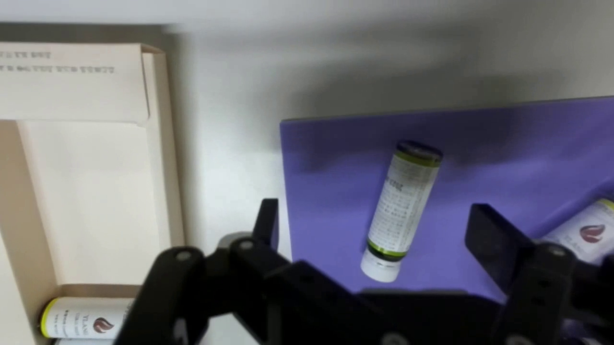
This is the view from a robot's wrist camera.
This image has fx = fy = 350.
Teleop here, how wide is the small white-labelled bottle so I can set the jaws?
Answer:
1.0 in.
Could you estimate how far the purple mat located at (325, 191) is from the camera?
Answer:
8.1 in.
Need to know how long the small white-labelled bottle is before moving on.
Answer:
3.3 in.
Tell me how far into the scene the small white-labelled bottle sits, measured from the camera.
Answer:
7.5 in.
